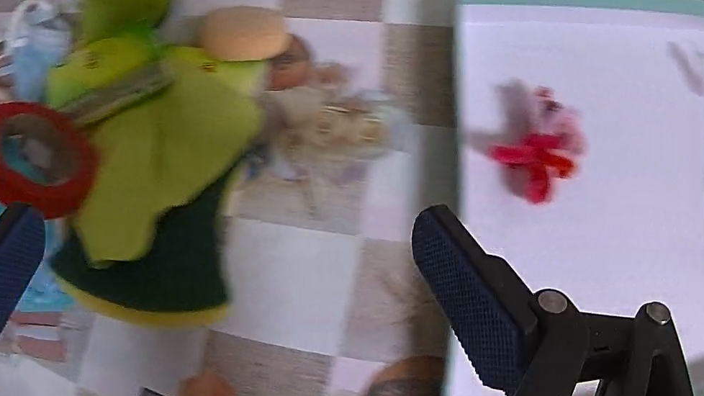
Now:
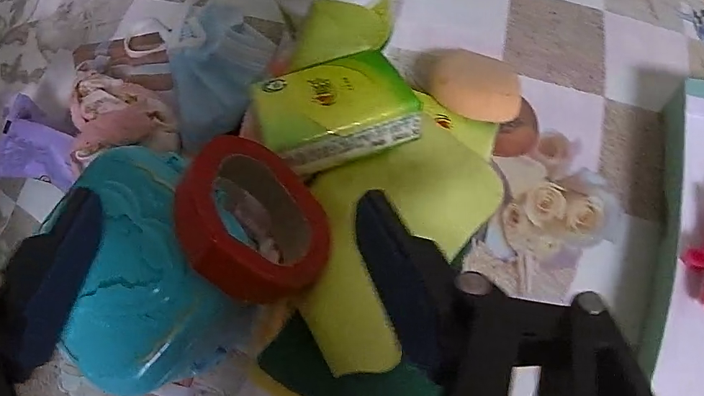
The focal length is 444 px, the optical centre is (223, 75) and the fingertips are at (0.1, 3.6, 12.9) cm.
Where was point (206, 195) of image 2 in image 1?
out of view
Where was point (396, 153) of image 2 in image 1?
[160, 98]
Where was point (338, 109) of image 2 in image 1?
[101, 70]
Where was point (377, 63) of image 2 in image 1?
[141, 30]
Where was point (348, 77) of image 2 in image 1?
[116, 45]
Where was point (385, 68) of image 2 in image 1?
[146, 33]
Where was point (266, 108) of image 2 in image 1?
[52, 79]
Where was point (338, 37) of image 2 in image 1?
[112, 15]
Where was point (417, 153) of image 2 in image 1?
[179, 96]
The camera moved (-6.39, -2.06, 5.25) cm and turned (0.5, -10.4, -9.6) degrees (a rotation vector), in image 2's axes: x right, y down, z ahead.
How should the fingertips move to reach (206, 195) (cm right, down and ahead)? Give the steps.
Same point in image 1: out of view, so can't triangulate
Depth ≈ 13.0 cm
Right of the camera = (x − centre x) × depth / focal length = (206 − 223) × 13.0 / 444 = -0.5 cm
Down from the camera = (y − centre y) × depth / focal length = (195 − 75) × 13.0 / 444 = 3.5 cm
From the fingertips = (right, down, depth) − fingertips = (-0.5, 3.5, 13.0) − (0.1, 3.6, 12.9) = (-0.6, -0.1, 0.1) cm
Between the fingers? yes
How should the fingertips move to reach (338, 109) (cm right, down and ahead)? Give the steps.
Same point in image 1: (101, 70)
Lens distortion: small
With the camera's turn undone = (101, 70) rotated by (-0.5, 10.4, 9.6) degrees = (186, 61)
Disparity in x = 186 − 338 = -152 px
Pixels from centre = 186 − 223 = -37 px
Depth = (focal length × move right − pixels from centre × move ahead) / disparity = (444 × (-6.39) − (-37) × 5.25) / (-152) = (-2837.16 − (-194.25)) / (-152) = -2642.91 / (-152) = 17.4 cm
Right of the camera = (x − centre x) × depth / focal length = (338 − 223) × 17.4 / 444 = 4.5 cm
Down from the camera = (y − centre y) × depth / focal length = (109 − 75) × 17.4 / 444 = 1.3 cm
From the fingertips = (right, down, depth) − fingertips = (4.5, 1.3, 17.4) − (0.1, 3.6, 12.9) = (4.4, -2.3, 4.5) cm
Between the fingers? no
